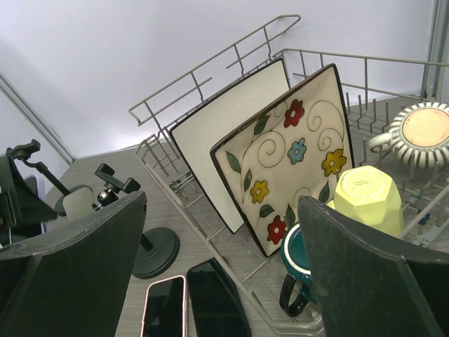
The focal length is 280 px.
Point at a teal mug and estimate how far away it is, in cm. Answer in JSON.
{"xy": [295, 259], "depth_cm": 31.0}
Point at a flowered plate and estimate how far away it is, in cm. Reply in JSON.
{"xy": [285, 154], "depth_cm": 37.5}
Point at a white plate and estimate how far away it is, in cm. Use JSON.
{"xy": [198, 133], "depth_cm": 39.8}
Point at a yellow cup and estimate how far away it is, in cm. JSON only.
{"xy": [367, 196], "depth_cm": 30.9}
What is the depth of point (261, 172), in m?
0.362
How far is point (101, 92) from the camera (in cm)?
86.0
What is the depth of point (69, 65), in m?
0.814
